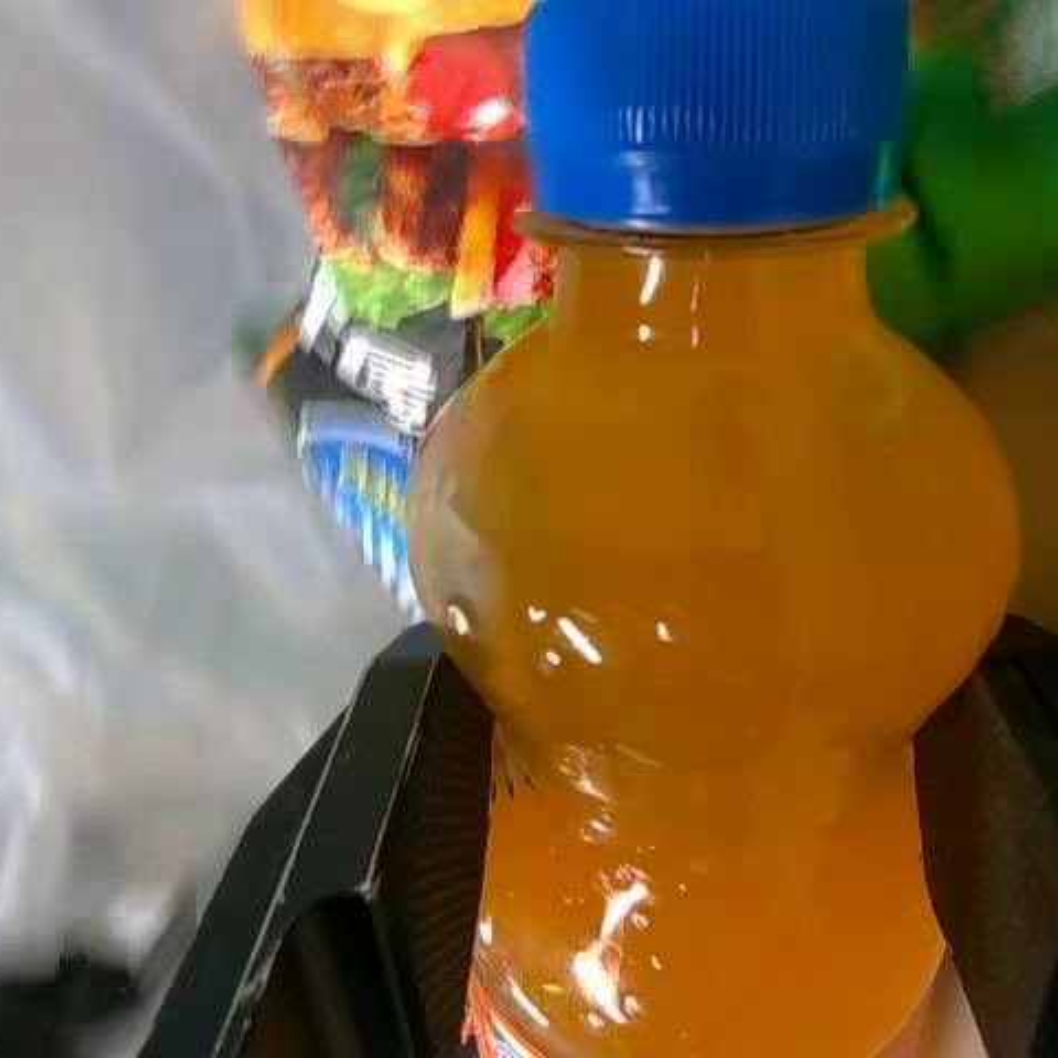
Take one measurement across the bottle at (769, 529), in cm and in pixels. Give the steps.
Real size ≈ 5.2 cm
Edge pixels: (411, 529), (1015, 529)
Size in pixels = 1015 − 411 = 604 px
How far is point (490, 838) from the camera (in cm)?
8.4
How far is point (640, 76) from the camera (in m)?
0.06
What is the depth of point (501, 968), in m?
0.09
